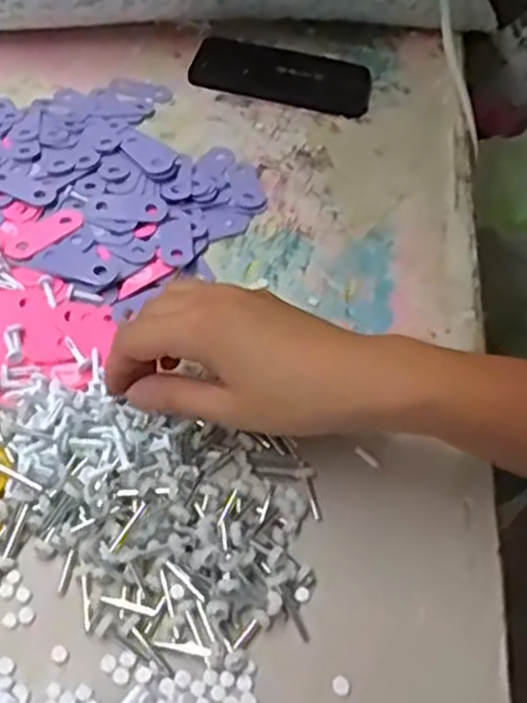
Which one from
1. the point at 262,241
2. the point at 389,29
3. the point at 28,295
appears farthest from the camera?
the point at 389,29

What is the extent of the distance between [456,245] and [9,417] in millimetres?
352

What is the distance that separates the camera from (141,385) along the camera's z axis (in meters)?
0.422

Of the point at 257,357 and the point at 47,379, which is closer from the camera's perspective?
the point at 257,357

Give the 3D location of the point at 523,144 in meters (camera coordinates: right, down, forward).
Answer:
(0.308, -0.247, 0.900)

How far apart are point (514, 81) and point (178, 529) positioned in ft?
2.942

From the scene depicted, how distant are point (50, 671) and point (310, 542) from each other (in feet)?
0.477

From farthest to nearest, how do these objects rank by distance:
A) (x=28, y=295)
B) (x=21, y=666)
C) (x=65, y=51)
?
(x=65, y=51) > (x=28, y=295) > (x=21, y=666)

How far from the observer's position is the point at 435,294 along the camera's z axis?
55.1 centimetres

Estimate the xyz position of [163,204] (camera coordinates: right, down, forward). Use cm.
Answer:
(-7.5, -11.0, 55.3)

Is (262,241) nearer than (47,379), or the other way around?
(47,379)

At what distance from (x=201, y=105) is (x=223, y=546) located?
0.412m

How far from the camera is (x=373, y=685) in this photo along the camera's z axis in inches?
15.32

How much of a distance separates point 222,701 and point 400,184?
40.0 centimetres

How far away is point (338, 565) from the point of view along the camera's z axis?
0.422 m

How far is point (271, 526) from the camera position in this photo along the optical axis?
1.401 ft

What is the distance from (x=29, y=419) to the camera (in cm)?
42.9

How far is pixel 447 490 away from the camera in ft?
1.512

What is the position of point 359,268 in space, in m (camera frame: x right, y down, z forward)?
(0.070, -0.062, 0.559)

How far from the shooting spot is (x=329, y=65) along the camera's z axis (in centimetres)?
70.2

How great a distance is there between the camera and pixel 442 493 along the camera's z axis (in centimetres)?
45.9

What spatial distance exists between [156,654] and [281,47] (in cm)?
56.5

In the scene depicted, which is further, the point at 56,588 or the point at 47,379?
the point at 47,379
